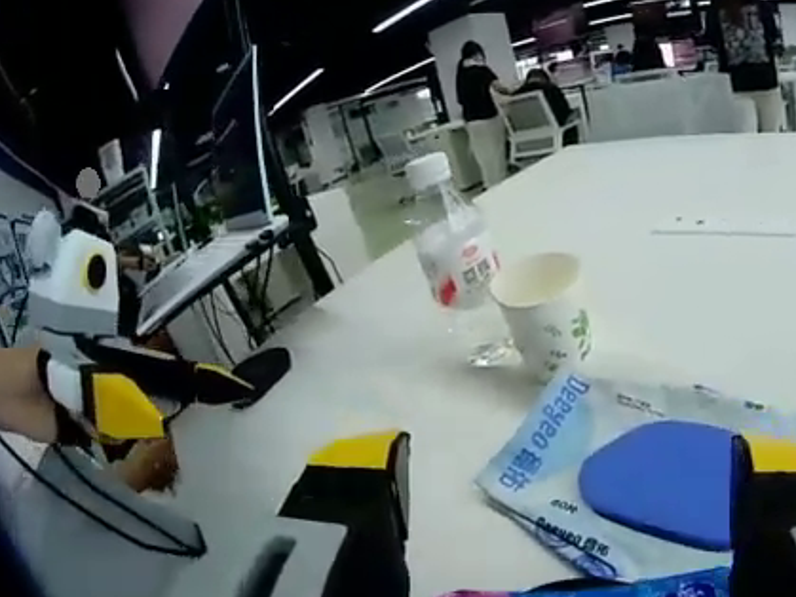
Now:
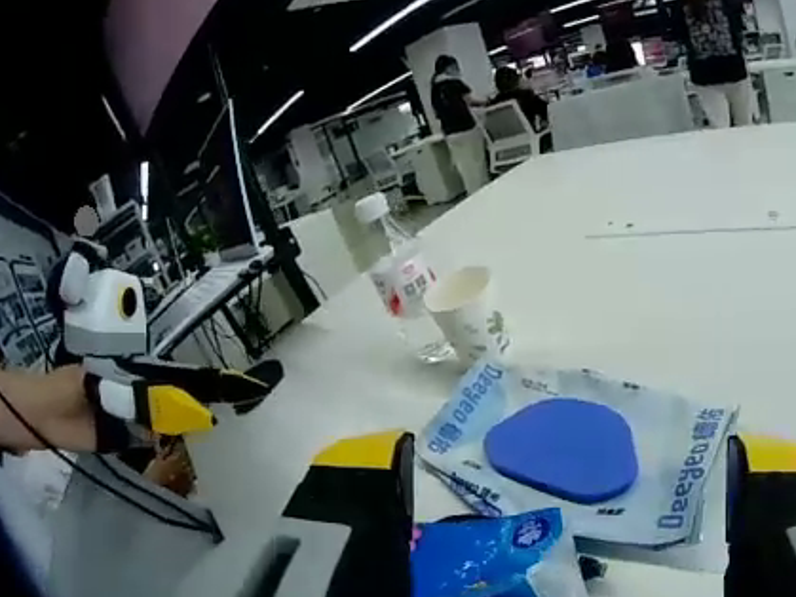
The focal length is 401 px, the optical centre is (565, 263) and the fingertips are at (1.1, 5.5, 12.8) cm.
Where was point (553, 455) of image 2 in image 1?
[668, 492]
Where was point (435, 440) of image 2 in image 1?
[509, 472]
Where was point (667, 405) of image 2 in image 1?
out of view
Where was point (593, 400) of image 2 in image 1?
[710, 422]
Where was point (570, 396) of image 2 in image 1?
[681, 418]
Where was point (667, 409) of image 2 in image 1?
out of view
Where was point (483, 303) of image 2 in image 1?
[570, 299]
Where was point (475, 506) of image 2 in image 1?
[579, 563]
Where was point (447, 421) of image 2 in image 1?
[523, 447]
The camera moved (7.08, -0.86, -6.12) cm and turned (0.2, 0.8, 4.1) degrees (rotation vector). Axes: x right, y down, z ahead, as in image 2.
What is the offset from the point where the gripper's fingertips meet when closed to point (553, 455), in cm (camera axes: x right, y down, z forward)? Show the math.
Match in image 1: (668, 492)
Lens distortion: too large to triangulate
Depth: about 23.8 cm
Right of the camera: about -0.8 cm
Down from the camera: about 12.4 cm
From the fingertips = (right, down, depth) - fingertips = (-0.8, 12.4, 23.8) - (1.1, 5.5, 12.8) = (-1.9, 6.9, 11.0) cm
Between the fingers? no
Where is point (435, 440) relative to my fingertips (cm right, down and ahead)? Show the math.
Match in image 1: (509, 472)
Lens distortion: too large to triangulate
Depth: about 27.3 cm
Right of the camera: about -9.9 cm
Down from the camera: about 13.5 cm
From the fingertips = (right, down, depth) - fingertips = (-9.9, 13.5, 27.3) - (1.1, 5.5, 12.8) = (-11.0, 8.0, 14.5) cm
Between the fingers? no
